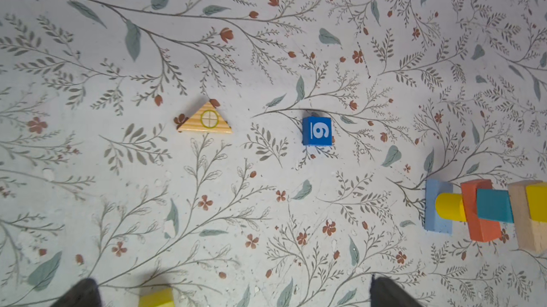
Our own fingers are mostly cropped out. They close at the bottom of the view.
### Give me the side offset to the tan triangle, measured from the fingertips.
left: 2.9cm

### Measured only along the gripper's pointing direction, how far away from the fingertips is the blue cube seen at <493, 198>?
17.1cm

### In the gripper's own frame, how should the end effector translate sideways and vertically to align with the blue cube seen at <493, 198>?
right: 26.6cm; down: 10.3cm

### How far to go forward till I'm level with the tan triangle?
20.1cm

